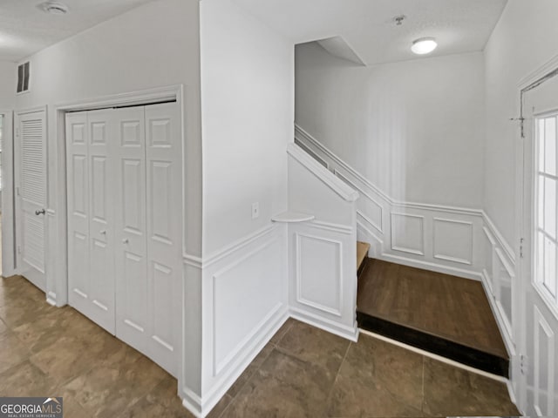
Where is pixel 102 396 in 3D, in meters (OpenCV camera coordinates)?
(-1.11, 1.18, 1.80)

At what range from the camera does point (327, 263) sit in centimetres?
249

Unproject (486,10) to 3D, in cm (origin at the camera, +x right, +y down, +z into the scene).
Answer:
(148, -142, 205)

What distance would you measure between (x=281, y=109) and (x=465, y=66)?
203 centimetres

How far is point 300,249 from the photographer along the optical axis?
2.61 metres

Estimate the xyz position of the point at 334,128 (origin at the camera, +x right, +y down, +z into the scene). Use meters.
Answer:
(0.71, -1.04, 3.69)

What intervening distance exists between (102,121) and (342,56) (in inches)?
104

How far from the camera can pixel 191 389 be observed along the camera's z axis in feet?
5.76

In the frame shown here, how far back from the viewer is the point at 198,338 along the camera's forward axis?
1.72 metres

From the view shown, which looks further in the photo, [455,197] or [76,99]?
[455,197]

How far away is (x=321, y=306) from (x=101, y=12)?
276 cm

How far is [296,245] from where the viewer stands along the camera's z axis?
103 inches

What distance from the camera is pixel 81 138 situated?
242cm

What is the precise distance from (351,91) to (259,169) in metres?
2.05

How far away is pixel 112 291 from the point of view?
2.31 m

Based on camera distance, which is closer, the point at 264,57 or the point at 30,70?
the point at 264,57

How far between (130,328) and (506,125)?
318cm

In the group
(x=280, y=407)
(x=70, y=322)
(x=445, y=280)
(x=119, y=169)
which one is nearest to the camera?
(x=280, y=407)

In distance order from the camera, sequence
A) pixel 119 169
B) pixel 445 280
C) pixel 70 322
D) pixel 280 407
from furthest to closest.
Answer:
1. pixel 445 280
2. pixel 70 322
3. pixel 119 169
4. pixel 280 407

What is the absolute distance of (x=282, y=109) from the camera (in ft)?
8.10

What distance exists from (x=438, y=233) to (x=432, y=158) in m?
0.85

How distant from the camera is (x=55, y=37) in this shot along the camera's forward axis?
2367 mm

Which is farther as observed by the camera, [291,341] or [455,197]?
[455,197]
